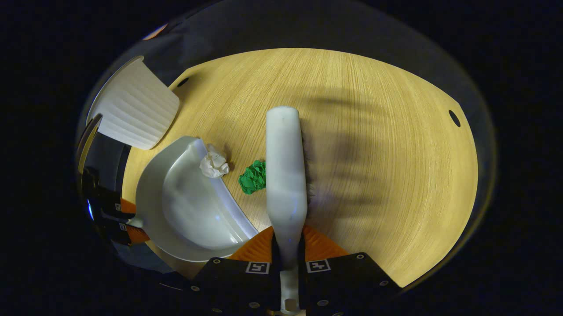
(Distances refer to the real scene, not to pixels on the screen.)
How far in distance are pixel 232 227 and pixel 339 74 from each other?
316 mm

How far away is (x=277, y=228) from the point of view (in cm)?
9.9

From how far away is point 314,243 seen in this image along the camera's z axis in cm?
8.9

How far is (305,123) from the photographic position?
6.76 inches

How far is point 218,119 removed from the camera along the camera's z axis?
0.666ft

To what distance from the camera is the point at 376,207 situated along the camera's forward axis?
0.128 meters

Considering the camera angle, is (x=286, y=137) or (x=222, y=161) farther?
(x=222, y=161)

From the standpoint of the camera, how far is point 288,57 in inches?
8.91

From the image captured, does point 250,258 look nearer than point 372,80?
Yes

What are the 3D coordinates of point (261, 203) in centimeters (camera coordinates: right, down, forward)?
(-2.4, 5.6, 15.5)

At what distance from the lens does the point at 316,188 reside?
0.485 feet

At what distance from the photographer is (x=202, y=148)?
189mm

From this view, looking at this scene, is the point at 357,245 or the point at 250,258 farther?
the point at 357,245

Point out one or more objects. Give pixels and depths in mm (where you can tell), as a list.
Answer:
- ribbed white bin (133, 107)
- dustpan (184, 206): 170 mm

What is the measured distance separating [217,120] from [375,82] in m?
0.286

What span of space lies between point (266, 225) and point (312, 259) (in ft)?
0.289

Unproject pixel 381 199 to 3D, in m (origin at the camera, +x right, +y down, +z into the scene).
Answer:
(0.114, 0.049, 0.129)

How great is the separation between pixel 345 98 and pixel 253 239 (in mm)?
224
